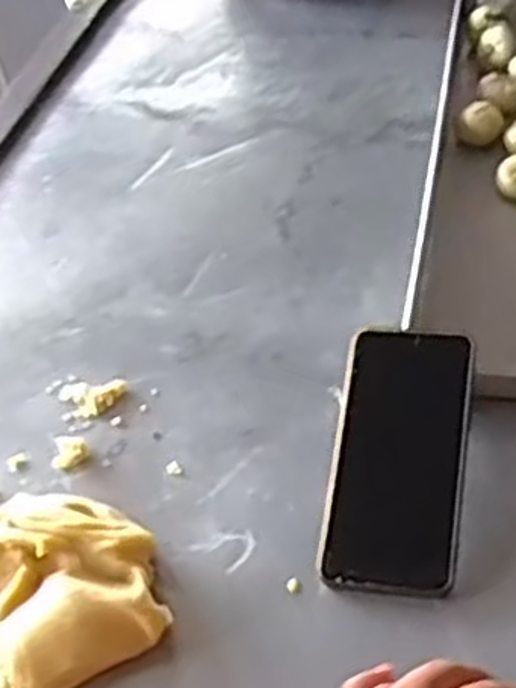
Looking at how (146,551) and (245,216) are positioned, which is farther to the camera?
(245,216)

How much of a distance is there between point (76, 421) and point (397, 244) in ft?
0.890

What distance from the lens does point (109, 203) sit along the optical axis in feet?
2.771

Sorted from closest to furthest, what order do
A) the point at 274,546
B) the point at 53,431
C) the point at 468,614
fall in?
the point at 468,614
the point at 274,546
the point at 53,431

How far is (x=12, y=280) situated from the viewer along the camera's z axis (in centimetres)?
79.4

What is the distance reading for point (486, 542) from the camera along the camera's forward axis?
55.7cm

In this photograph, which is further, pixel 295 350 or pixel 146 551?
pixel 295 350

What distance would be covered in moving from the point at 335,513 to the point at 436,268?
23.4cm

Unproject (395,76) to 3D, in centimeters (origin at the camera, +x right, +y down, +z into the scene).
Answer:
(12.3, -23.6, 91.1)

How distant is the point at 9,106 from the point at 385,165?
357 millimetres

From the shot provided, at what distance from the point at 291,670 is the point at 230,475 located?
14.5 centimetres

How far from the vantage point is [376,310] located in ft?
2.340

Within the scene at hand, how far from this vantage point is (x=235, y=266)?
2.519ft

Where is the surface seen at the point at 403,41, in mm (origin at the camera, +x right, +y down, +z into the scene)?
(135, -278, 951)

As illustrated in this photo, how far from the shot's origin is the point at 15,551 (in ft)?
1.878

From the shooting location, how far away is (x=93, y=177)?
0.876m

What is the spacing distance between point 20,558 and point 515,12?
66.4cm

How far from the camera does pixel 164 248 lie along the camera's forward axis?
795 mm

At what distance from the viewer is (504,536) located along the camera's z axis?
1.834ft

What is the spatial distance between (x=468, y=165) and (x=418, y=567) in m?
0.383

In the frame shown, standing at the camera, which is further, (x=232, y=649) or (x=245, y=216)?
(x=245, y=216)

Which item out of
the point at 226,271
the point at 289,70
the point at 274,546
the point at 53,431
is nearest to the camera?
the point at 274,546

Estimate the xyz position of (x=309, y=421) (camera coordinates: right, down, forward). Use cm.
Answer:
(3.3, 5.0, 65.0)
